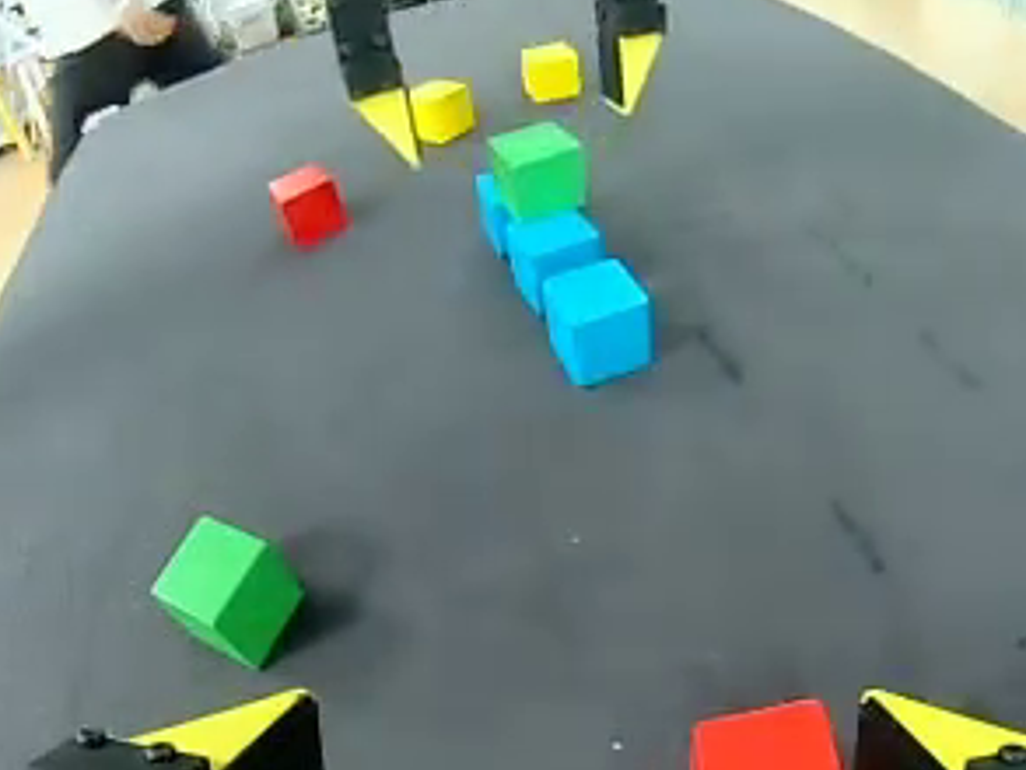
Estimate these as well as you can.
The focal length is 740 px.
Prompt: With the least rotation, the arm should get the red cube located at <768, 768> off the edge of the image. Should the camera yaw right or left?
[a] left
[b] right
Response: a

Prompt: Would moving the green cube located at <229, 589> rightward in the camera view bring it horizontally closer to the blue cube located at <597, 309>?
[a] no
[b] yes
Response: b

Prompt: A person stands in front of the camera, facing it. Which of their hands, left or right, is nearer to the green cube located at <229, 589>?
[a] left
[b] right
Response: b

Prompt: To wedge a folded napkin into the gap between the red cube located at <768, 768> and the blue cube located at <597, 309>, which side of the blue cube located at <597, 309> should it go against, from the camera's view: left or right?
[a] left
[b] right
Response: b

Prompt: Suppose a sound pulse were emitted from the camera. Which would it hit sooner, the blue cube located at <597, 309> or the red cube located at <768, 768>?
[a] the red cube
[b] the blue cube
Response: a

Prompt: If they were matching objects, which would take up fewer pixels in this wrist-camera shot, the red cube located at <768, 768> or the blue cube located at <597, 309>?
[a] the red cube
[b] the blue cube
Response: b

